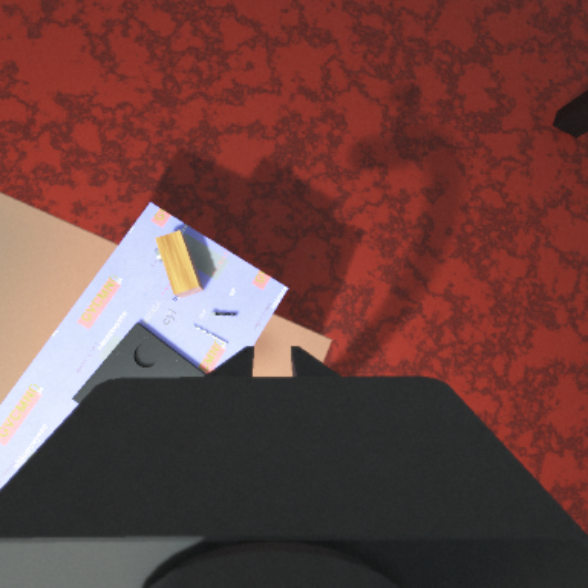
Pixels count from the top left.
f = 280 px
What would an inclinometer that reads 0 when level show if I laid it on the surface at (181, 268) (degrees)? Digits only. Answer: 1
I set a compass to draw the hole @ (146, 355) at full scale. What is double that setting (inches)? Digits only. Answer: 1.3
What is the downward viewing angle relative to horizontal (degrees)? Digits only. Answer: 78
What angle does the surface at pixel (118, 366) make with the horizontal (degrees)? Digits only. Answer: 0
